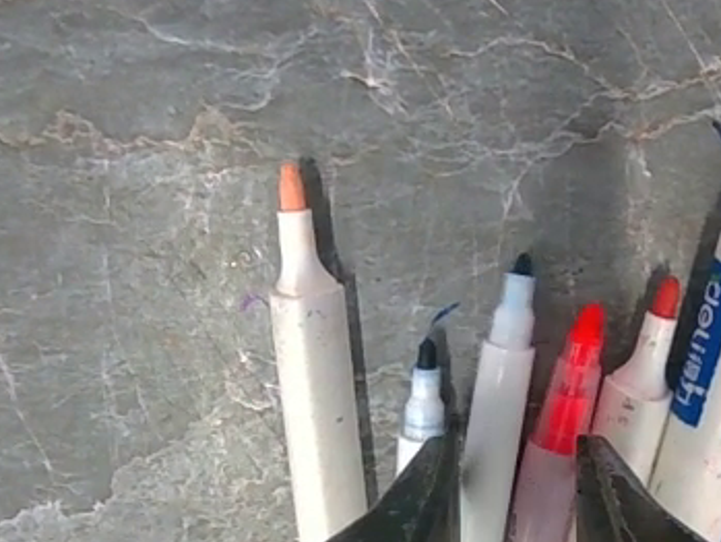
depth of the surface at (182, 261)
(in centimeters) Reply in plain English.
That's 16.2 cm.
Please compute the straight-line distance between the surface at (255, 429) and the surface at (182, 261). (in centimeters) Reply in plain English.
They're about 3.2 cm apart.
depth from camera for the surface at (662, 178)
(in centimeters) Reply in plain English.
Maybe 14.5 cm.
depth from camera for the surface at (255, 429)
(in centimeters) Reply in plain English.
Depth: 16.7 cm.
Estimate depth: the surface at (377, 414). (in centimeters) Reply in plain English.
I'd say 16.2 cm.
